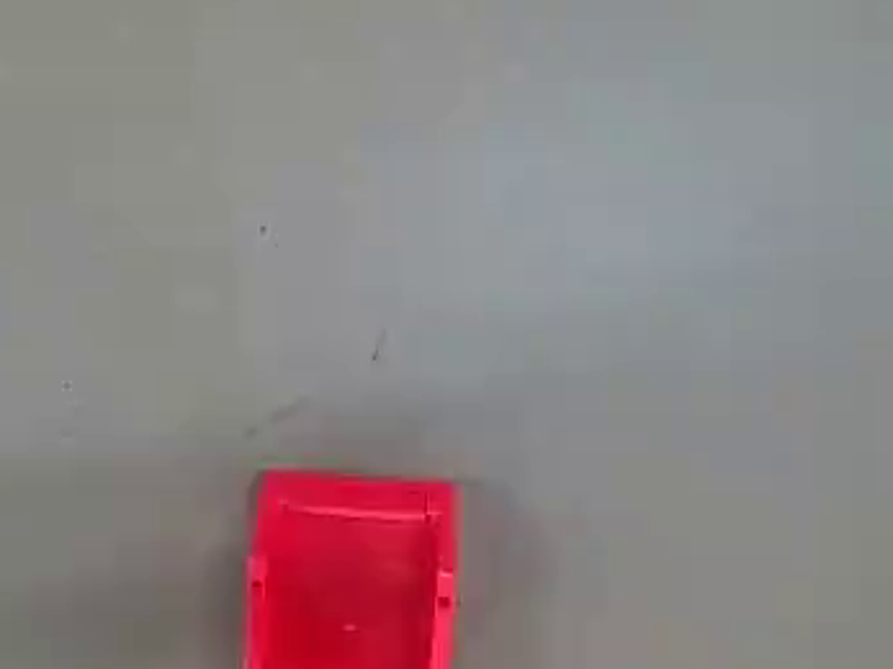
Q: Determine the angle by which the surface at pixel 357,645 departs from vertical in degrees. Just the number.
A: 89
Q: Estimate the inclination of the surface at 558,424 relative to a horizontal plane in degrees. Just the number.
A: 0
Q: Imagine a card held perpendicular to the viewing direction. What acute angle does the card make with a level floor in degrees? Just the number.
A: 3
